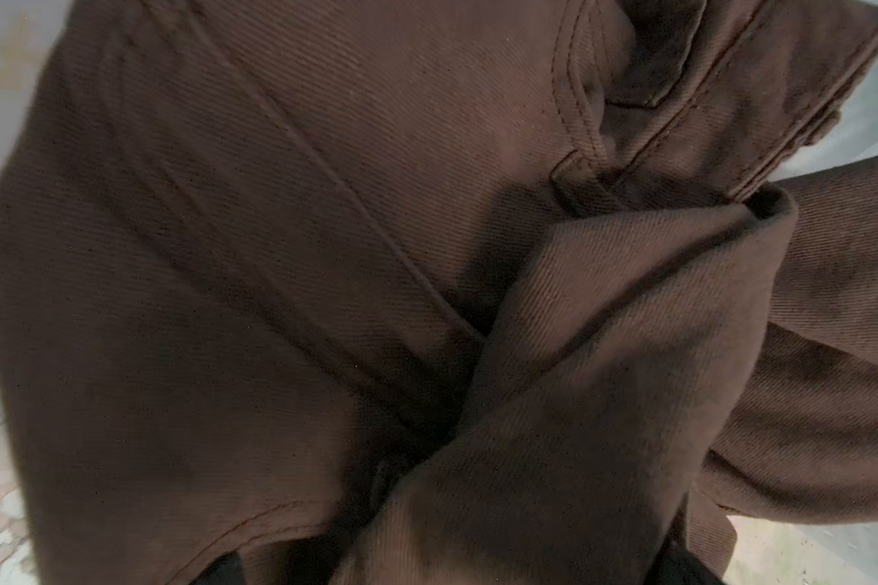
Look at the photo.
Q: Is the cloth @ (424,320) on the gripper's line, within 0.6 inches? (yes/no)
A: No
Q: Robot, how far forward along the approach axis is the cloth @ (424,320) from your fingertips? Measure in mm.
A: 46
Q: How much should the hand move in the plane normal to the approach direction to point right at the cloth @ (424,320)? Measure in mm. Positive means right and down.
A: (-6, -30)
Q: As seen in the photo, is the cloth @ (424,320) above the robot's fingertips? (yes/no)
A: Yes
